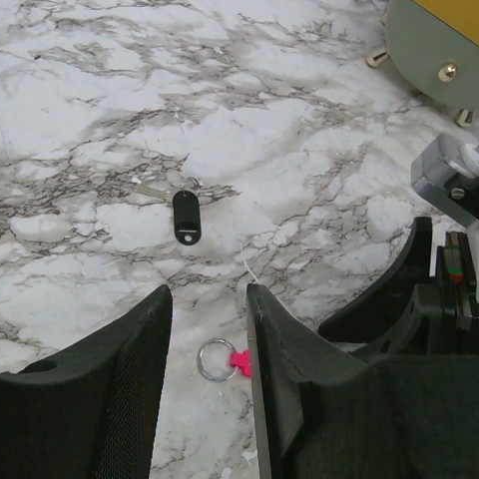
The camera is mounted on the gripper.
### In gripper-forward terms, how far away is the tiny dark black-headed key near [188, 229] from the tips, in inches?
5.2 in

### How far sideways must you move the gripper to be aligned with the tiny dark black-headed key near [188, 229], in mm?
left 24 mm

